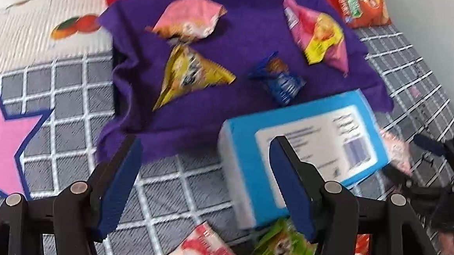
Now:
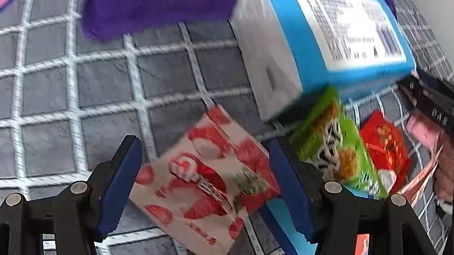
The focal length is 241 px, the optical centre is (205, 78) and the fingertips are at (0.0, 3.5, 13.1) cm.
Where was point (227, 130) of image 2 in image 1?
[209, 240]
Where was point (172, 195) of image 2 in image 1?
out of view
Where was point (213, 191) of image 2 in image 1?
out of view
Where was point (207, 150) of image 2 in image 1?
out of view
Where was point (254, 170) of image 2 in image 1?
out of view
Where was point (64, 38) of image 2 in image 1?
[86, 169]
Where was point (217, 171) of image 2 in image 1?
out of view
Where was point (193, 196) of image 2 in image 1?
out of view
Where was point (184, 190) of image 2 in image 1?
out of view
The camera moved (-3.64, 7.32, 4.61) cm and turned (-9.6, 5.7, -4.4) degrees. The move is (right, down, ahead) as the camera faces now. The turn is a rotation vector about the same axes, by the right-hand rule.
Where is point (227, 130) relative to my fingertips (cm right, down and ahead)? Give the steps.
In image 1: (209, 240)
Lens distortion: too large to triangulate
Estimated depth: about 13.7 cm
Right of the camera = (x - centre x) * depth / focal length = (227 - 205) * 13.7 / 241 = 1.3 cm
Down from the camera = (y - centre y) * depth / focal length = (130 - 78) * 13.7 / 241 = 3.0 cm
From the fingertips = (right, down, depth) - fingertips = (1.3, 3.0, 13.7) - (0.0, 3.5, 13.1) = (1.3, -0.5, 0.6) cm
Between the fingers? maybe
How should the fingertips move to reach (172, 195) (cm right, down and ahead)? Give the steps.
In image 1: out of view, so can't triangulate
Estimated depth: about 11.5 cm
Right of the camera: about -1.8 cm
Down from the camera: about 6.2 cm
From the fingertips = (right, down, depth) - fingertips = (-1.8, 6.2, 11.5) - (0.0, 3.5, 13.1) = (-1.8, 2.7, -1.6) cm
Between the fingers? no
